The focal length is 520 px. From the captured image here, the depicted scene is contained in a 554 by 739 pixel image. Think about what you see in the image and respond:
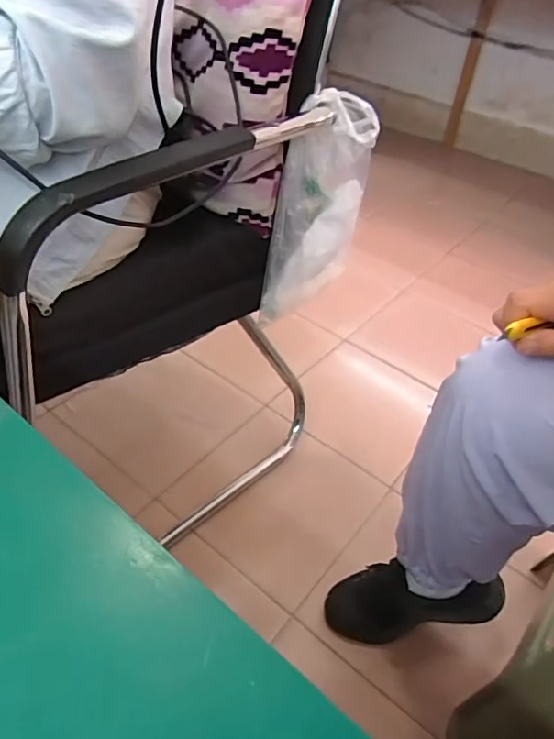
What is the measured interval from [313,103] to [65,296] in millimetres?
349

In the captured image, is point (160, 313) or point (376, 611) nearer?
point (160, 313)

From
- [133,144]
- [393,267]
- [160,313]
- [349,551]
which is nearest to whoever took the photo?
[133,144]

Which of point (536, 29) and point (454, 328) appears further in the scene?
point (536, 29)

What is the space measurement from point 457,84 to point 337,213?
1701 millimetres

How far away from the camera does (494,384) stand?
0.397 meters

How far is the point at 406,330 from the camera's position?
4.251 ft

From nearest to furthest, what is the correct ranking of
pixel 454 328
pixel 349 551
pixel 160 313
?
pixel 160 313, pixel 349 551, pixel 454 328

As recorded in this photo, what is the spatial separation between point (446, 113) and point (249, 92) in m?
1.781

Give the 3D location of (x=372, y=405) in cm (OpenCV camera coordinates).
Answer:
(21.3, 8.1, 116.0)

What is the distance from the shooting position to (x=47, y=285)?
50.4cm

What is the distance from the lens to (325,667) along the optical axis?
2.445ft

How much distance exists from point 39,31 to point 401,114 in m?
1.964

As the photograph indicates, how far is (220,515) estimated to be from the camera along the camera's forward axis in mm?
893

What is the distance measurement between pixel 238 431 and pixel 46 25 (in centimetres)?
76.7

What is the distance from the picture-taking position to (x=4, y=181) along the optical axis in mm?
463

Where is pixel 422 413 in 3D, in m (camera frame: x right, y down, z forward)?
(0.320, 0.096, 1.149)

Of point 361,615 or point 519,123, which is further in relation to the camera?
point 519,123

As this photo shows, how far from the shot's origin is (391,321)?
4.315 ft

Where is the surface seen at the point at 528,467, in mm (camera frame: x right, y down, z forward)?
(194, 75, 402)

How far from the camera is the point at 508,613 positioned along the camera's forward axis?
83.0 cm

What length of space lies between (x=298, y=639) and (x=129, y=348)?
1.610 ft

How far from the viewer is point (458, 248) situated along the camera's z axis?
1.596 meters
